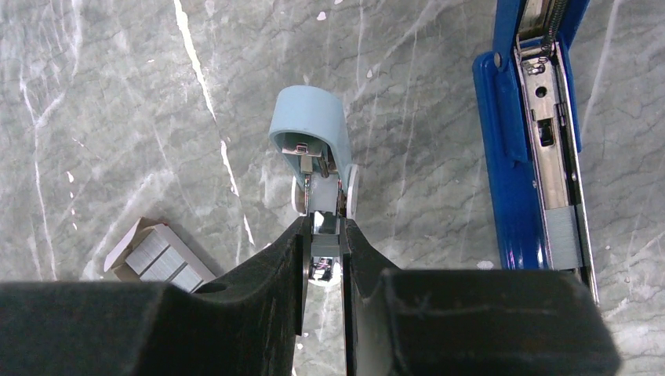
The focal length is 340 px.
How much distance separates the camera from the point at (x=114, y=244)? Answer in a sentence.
Its depth is about 20.4 cm.
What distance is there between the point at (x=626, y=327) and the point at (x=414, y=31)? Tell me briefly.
About 17.5 cm.
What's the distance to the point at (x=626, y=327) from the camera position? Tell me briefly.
16.3 cm from the camera.
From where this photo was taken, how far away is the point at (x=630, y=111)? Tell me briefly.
Roughly 14.7 cm.
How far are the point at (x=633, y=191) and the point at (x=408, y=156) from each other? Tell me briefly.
Estimated: 10.1 cm.
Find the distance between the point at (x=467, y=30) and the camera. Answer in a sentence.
I'd say 15.2 cm.
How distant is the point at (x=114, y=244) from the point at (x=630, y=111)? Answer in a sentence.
The distance is about 27.7 cm.
